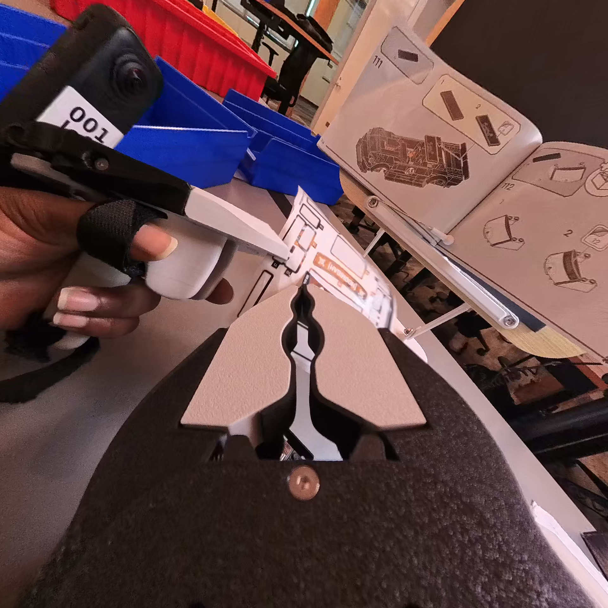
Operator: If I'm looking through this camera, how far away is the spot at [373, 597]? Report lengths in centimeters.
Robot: 3.7 cm
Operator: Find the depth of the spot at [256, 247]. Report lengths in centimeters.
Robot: 13.5 cm
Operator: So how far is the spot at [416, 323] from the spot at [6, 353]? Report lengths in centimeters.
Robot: 54.4 cm
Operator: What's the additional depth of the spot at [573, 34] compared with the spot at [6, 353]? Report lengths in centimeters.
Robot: 5.1 cm
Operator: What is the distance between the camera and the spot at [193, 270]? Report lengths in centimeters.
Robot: 13.3 cm
